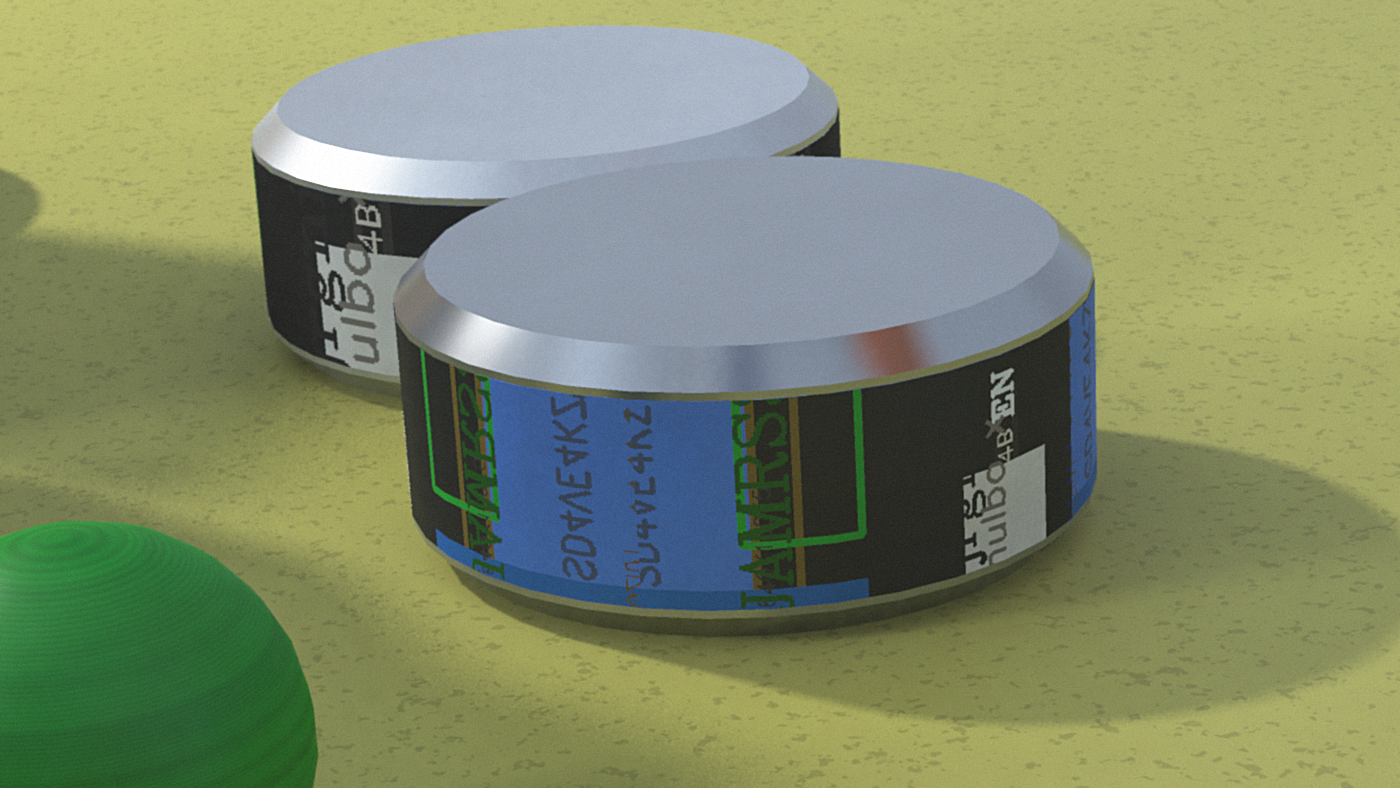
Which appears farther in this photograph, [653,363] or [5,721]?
[653,363]

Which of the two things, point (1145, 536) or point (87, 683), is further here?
point (1145, 536)

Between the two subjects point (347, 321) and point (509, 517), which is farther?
point (347, 321)

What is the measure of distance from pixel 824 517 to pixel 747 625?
0.02 m

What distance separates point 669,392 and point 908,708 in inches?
1.70

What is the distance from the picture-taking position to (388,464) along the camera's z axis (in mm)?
432

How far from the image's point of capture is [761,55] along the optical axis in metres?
0.49

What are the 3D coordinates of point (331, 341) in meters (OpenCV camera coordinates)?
(-0.051, -0.007, 0.456)

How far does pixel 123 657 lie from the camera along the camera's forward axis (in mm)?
286

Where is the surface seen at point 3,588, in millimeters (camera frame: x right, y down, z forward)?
(-62, 17, 290)

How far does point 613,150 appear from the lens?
1.445ft

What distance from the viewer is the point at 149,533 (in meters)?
0.30

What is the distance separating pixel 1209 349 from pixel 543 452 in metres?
0.13

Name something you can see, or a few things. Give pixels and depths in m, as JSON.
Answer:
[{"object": "can", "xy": [749, 393], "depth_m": 0.359}]

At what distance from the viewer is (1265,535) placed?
0.39 meters

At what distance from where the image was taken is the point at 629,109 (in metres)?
0.46

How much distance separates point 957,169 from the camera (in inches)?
21.66

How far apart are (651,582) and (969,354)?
44 mm
